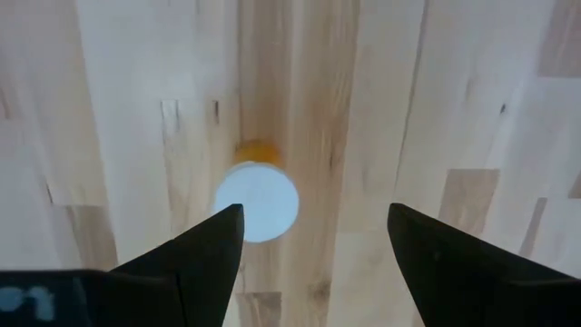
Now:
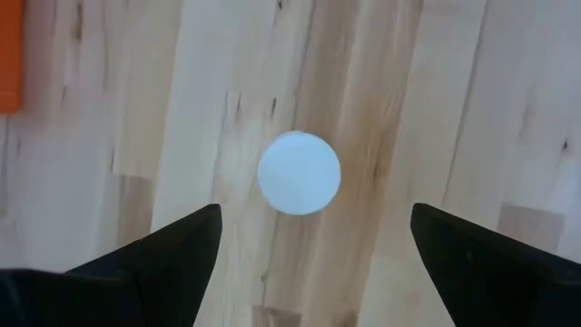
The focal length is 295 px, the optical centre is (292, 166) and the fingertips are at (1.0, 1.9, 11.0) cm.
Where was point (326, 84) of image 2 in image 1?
[269, 77]
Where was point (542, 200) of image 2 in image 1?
[481, 160]
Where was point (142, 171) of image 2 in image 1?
[89, 199]
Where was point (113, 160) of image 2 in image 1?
[49, 192]
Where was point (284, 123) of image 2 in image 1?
[231, 123]
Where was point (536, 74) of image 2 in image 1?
[480, 41]
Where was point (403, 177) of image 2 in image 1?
[358, 161]
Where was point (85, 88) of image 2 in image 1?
out of view
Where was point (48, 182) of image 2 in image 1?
out of view
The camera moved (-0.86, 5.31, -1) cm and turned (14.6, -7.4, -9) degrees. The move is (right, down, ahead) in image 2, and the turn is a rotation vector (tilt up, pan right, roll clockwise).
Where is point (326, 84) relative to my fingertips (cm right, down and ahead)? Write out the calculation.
In image 1: (269, 77)
Lens distortion: small
With the camera's turn undone = (269, 77) rotated by (-14.6, 7.4, 9) degrees = (315, 155)
Shift in y = 155 - 84 = 71 px
Pixels from centre = 155 - 166 = -11 px
Depth = (focal length * move down - pixels from centre * move ahead) / shift = (295 * 5.31 - (-11) * (-1)) / 71 = (1566.45 - 11) / 71 = 1555.45 / 71 = 21.9 cm
Right of the camera = (x - centre x) * depth / focal length = (326 - 292) * 21.9 / 295 = 2.5 cm
Down from the camera = (y - centre y) * depth / focal length = (84 - 166) * 21.9 / 295 = -6.1 cm
From the fingertips = (right, down, depth) - fingertips = (2.5, -6.1, 21.9) - (1.0, 1.9, 11.0) = (1.5, -8.0, 10.9) cm
Is that point where the fingertips would close? no
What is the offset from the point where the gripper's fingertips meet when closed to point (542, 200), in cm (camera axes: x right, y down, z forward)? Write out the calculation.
In image 1: (481, 160)
Lens distortion: small
With the camera's turn undone = (481, 160) rotated by (-14.6, 7.4, 9) degrees = (542, 278)
Shift in y = 278 - 200 = 78 px
Pixels from centre = 278 - 166 = 112 px
Depth = (focal length * move down - pixels from centre * move ahead) / shift = (295 * 5.31 - 112 * (-1)) / 78 = (1566.45 - (-112)) / 78 = 1678.45 / 78 = 21.5 cm
Right of the camera: about 18.5 cm
Down from the camera: about 2.5 cm
From the fingertips = (right, down, depth) - fingertips = (18.5, 2.5, 21.5) - (1.0, 1.9, 11.0) = (17.5, 0.6, 10.5) cm
Is that point where the fingertips would close? no
